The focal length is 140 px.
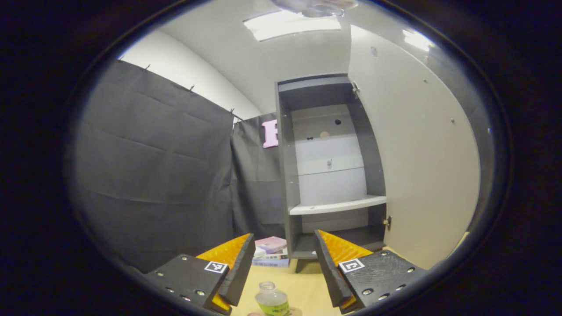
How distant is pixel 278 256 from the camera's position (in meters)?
0.53

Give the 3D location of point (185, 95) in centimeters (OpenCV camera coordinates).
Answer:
(-87.8, -67.1, 94.1)

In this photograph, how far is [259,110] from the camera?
314.7cm

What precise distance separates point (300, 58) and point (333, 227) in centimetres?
260.5

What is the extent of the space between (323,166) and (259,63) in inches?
91.75

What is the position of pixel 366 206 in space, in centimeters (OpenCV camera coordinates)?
(29.8, 18.0, 39.5)

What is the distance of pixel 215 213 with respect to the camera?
3.147ft

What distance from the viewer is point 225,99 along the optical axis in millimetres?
2054

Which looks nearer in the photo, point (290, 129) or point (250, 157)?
point (290, 129)

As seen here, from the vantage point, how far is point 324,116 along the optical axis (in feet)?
2.69

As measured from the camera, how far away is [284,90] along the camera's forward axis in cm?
61.7

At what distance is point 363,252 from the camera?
7.6 cm

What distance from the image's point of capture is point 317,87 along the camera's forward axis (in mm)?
593

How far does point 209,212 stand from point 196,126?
2.702 feet

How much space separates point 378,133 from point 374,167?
7.75 inches

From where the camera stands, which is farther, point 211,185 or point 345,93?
point 211,185

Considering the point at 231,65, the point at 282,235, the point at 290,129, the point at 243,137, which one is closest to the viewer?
the point at 290,129

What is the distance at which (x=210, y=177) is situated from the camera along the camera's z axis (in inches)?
41.43

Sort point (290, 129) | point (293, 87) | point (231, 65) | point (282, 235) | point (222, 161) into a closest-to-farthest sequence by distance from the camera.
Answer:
point (293, 87) → point (290, 129) → point (282, 235) → point (222, 161) → point (231, 65)

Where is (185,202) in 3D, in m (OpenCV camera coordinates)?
(-0.679, 0.341, 0.795)

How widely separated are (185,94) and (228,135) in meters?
0.68

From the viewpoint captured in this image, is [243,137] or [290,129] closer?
[290,129]

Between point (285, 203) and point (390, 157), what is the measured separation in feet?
1.29
